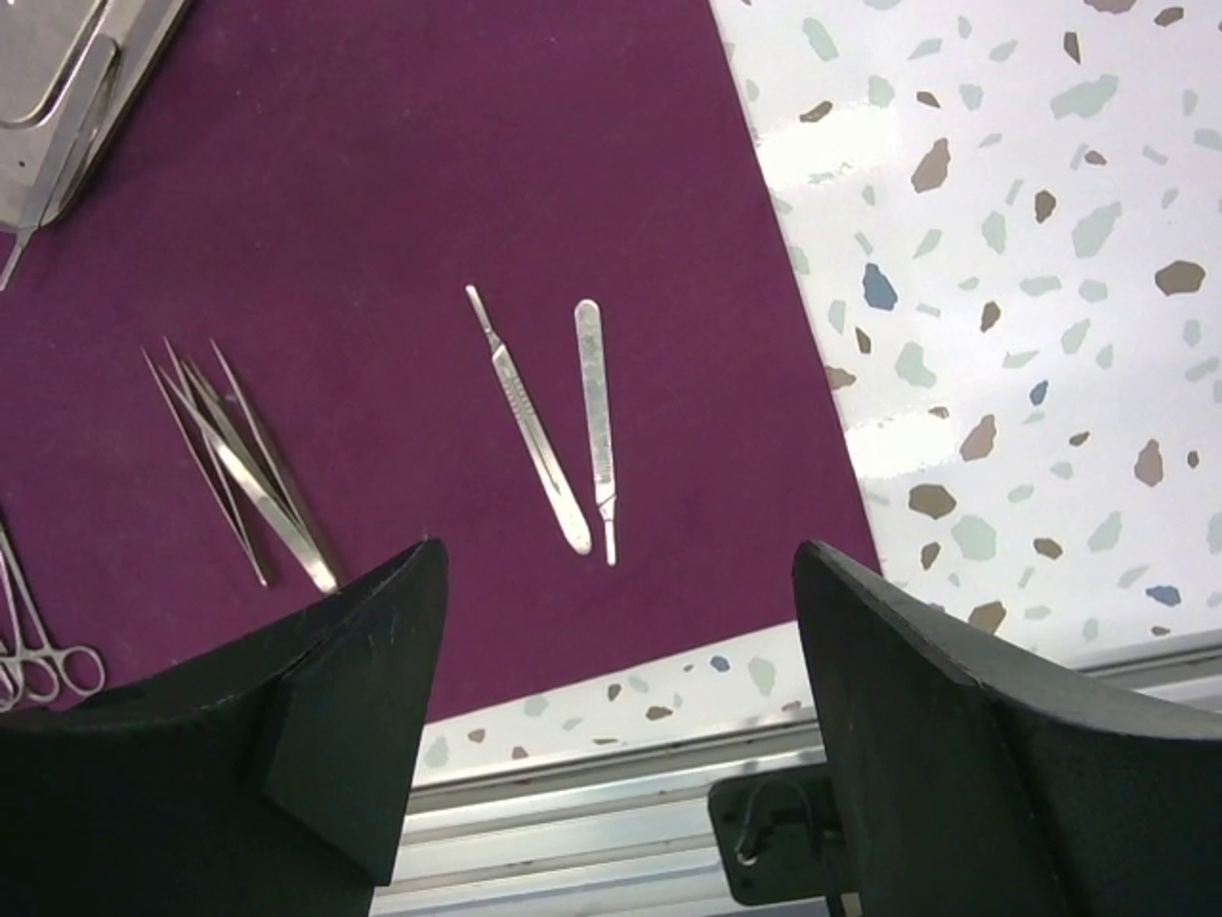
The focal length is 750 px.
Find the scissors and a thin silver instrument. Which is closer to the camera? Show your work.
Scissors: pixel (44, 658), depth ≈ 40.9 cm
Thin silver instrument: pixel (541, 449), depth ≈ 35.5 cm
Depths: 35.5 < 40.9
Closer to the camera: thin silver instrument
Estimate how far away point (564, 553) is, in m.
0.365
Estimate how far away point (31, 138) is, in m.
0.344
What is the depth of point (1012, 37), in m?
0.300
